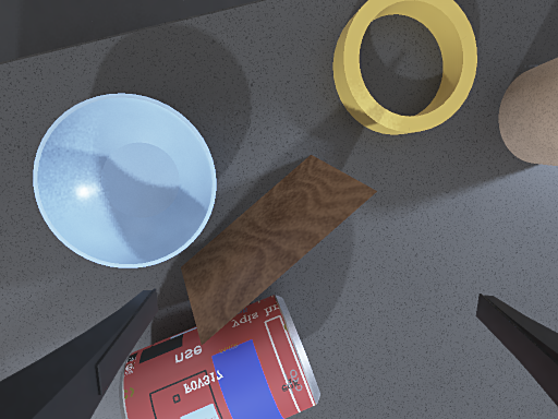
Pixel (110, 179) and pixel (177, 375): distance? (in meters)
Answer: 0.13
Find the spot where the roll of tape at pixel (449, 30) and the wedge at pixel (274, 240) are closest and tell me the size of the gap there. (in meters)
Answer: 0.04
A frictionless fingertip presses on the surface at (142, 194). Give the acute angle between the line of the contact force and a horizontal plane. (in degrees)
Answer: 90
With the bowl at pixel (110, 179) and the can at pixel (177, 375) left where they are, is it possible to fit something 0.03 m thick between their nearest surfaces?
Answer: Yes.
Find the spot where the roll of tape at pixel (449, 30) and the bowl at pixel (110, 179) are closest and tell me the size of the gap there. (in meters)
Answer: 0.10
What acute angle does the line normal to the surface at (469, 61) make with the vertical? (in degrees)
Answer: 1
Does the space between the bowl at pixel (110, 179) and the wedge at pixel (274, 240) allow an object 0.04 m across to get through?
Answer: No.
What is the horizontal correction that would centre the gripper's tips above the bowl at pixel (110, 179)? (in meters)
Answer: 0.09
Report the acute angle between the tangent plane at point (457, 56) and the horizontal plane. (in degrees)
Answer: 89
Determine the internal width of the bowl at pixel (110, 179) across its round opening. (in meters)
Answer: 0.10
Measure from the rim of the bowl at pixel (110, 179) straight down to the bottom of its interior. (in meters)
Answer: 0.04
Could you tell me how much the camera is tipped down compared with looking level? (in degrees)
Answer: 79
